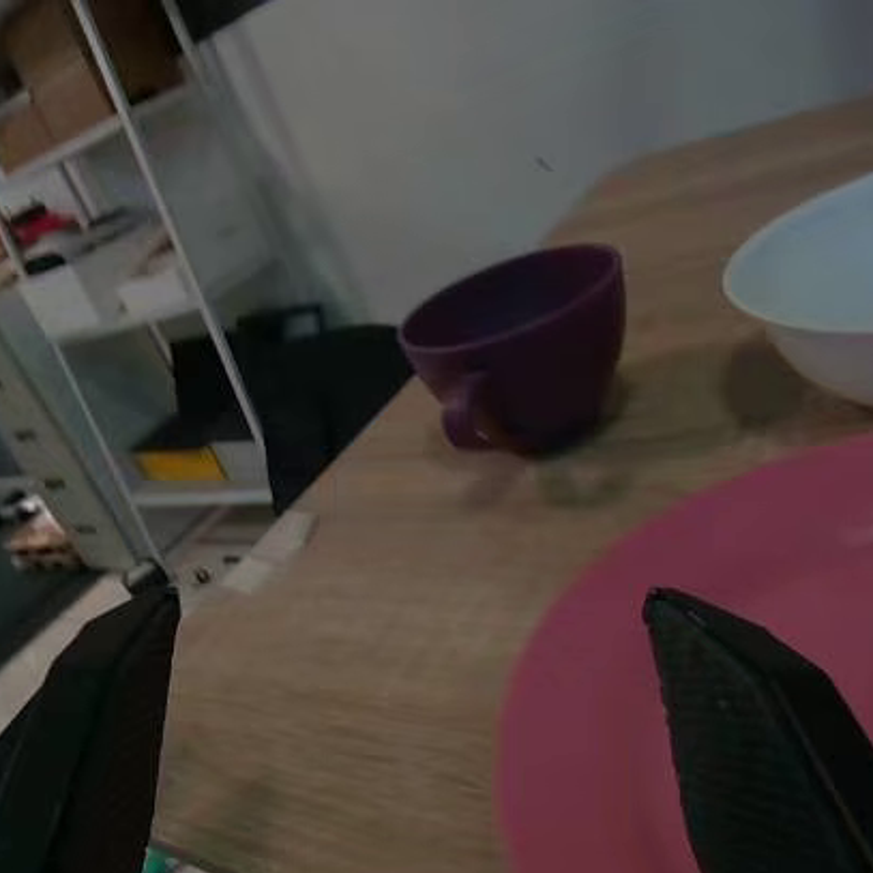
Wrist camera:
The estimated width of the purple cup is 0.074 meters.
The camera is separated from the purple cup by 0.310 meters.
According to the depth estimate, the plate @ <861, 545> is 0.224 meters from the camera.
